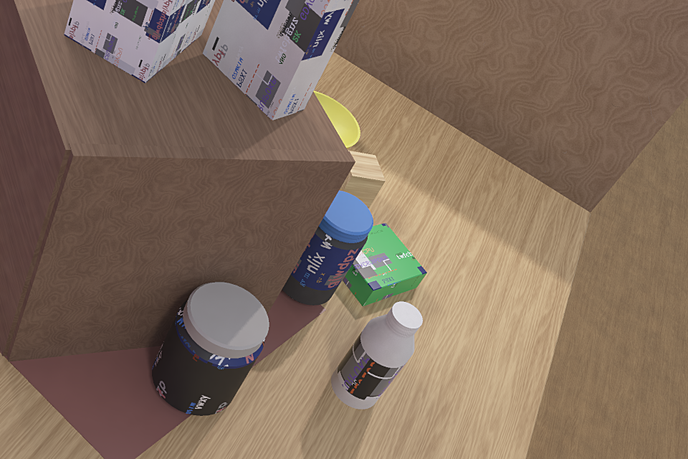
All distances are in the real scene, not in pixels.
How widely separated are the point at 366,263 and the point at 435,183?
0.249 meters

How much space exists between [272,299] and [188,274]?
10.6 cm

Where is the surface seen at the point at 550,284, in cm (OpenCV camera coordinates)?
(25.3, 6.7, 113.3)

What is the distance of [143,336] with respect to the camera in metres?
0.794

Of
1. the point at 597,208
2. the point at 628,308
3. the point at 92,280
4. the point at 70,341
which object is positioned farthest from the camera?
the point at 597,208

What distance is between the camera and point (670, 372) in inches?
104.81

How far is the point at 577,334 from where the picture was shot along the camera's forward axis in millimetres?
2602

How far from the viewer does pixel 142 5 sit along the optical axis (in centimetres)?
65.1

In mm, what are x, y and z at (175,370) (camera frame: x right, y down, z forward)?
(-136, 114, 748)

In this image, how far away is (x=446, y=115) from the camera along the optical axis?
135.7 cm

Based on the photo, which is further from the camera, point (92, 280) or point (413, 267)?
point (413, 267)

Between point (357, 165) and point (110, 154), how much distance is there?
47.5cm

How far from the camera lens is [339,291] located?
3.163ft

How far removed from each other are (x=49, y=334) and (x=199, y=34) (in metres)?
0.271

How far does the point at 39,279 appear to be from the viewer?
68.0 centimetres

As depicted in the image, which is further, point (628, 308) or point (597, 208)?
point (597, 208)

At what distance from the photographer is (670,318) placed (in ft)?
9.386

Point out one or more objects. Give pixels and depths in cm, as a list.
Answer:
- bottle (377, 356): 81.6 cm
